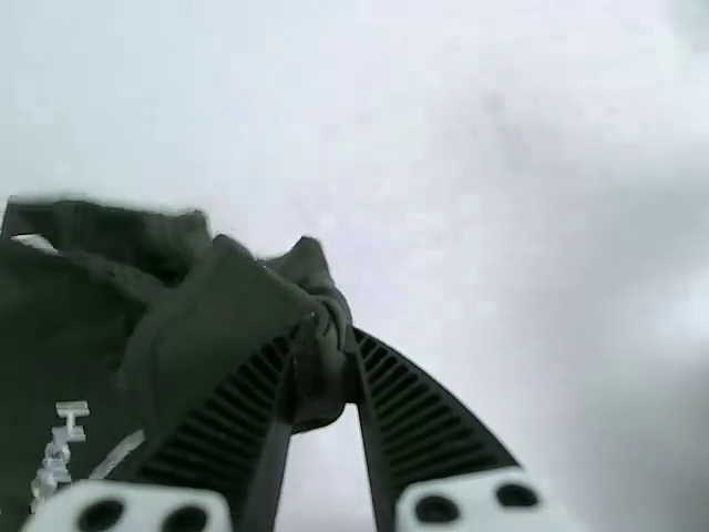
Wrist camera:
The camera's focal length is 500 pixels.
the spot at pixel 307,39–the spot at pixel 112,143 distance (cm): 13
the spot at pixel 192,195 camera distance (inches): 11
